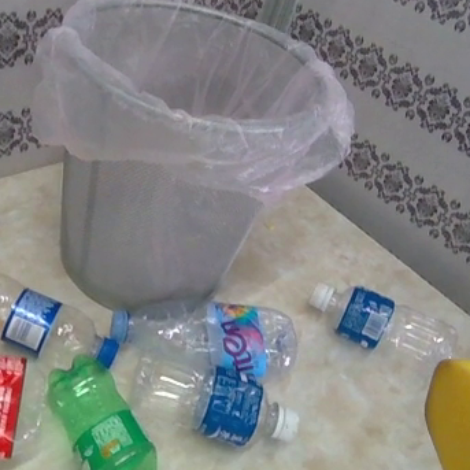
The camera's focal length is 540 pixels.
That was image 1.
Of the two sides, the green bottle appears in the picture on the left.
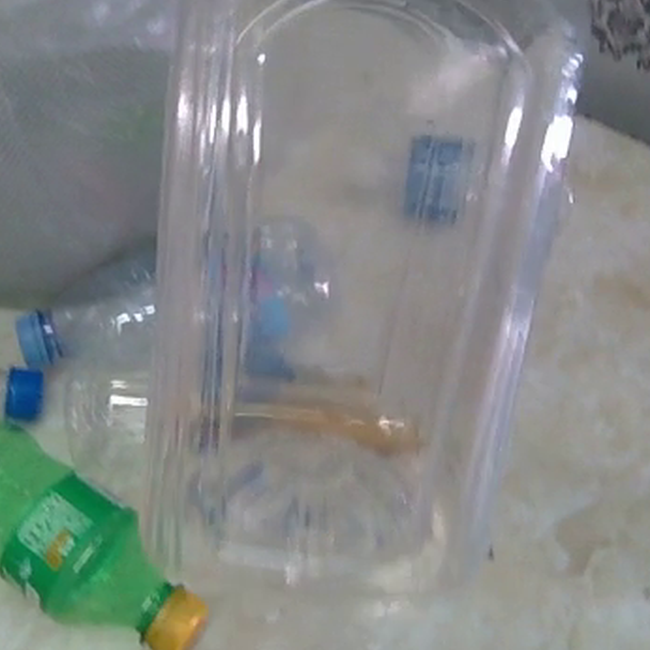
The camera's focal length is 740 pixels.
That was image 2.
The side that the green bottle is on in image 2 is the left.
